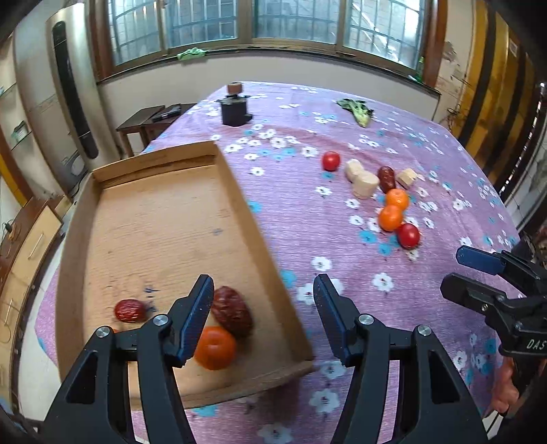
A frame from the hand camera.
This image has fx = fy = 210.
(1) The spot at (304, 135) — depth in cm?
Solution: Relative to the camera, the spot at (304, 135) sits at a depth of 36.3 cm.
(2) In three-dimensional space, how far apart are the spot at (334, 178) and the spot at (192, 237) in cm?
Solution: The Euclidean distance from the spot at (334, 178) to the spot at (192, 237) measures 21.4 cm.
(3) Would you say the spot at (192, 237) or the spot at (429, 168) is farther from the camera?
Solution: When the spot at (192, 237) and the spot at (429, 168) are compared by camera distance, the farther is the spot at (429, 168).
(4) Along the viewing direction, how far away is the spot at (188, 241) in cm?
Solution: Seen from the camera, the spot at (188, 241) lies at a depth of 21.2 cm.
(5) How far is the spot at (283, 303) from me, looking through this camera in cm?
Solution: The z-distance from the camera to the spot at (283, 303) is 15.7 cm.
(6) is the spot at (416, 279) closer than 11 cm to the camera
(Y/N)
Solution: N
